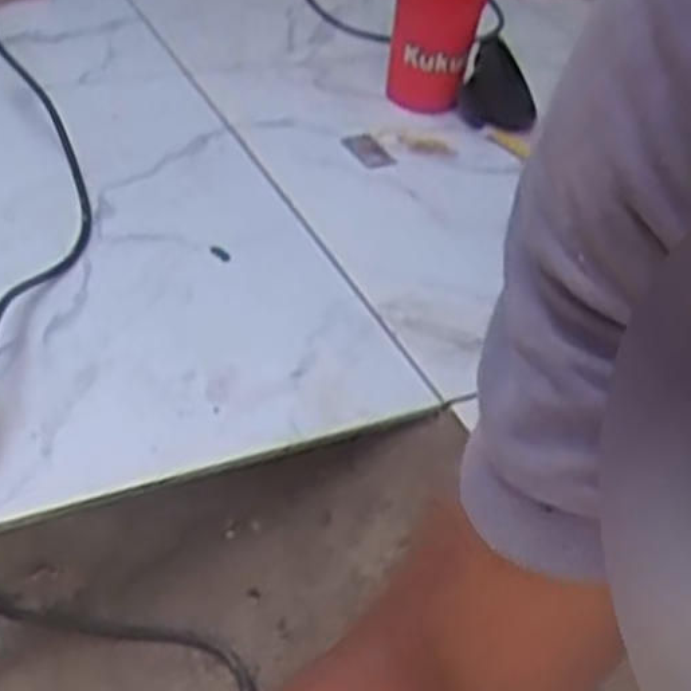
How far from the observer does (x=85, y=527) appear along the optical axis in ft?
2.136

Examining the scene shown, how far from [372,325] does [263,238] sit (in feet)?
0.415

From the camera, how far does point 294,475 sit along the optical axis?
0.711 metres

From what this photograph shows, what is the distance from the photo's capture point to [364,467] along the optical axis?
714 mm

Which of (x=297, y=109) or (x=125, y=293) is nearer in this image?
(x=125, y=293)

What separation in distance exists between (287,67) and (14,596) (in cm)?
65.9

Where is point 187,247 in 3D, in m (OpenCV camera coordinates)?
(-0.122, -0.076, 0.818)

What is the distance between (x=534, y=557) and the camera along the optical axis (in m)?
0.285

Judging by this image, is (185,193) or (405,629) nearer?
(405,629)

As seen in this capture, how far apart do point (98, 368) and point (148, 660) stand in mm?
184

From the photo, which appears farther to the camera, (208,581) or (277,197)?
(277,197)

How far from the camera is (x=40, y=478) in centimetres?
62.3

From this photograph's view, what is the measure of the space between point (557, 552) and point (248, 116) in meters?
0.784

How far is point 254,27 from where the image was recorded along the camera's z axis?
45.67 inches

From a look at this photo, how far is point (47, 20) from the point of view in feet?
3.514

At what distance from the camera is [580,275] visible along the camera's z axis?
10.12 inches

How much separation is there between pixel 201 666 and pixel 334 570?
98mm

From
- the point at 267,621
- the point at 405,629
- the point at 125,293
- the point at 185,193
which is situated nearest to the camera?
the point at 405,629

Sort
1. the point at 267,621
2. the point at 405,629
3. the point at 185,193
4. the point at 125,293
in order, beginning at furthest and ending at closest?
the point at 185,193
the point at 125,293
the point at 267,621
the point at 405,629

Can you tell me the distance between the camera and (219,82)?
1039mm

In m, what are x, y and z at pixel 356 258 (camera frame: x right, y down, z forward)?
(0.008, -0.069, 0.835)

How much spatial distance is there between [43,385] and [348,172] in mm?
384

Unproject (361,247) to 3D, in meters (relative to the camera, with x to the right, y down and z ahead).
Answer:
(0.013, -0.079, 0.850)
